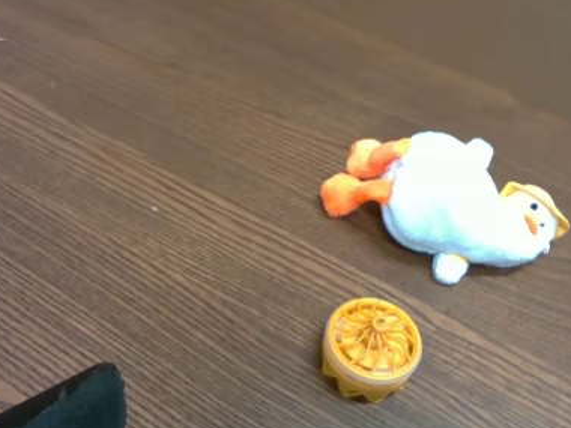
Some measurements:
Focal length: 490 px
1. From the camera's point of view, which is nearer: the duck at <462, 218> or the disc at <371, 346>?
The disc, by the look of it.
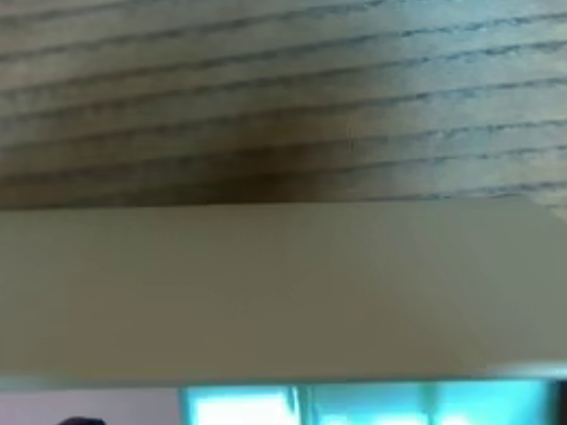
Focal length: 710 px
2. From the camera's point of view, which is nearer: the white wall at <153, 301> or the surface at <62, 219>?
The white wall at <153, 301>, by the look of it.
